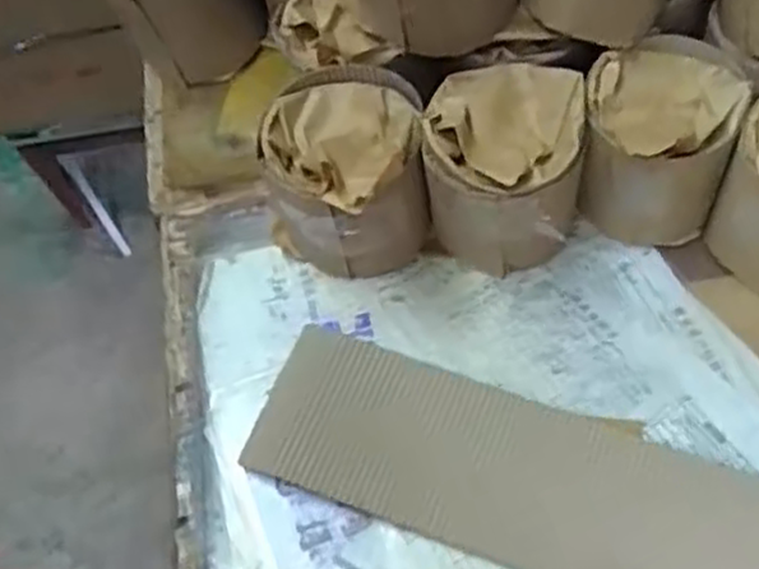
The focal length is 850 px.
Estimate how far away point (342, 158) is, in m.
0.483
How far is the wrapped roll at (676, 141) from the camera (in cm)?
54.4
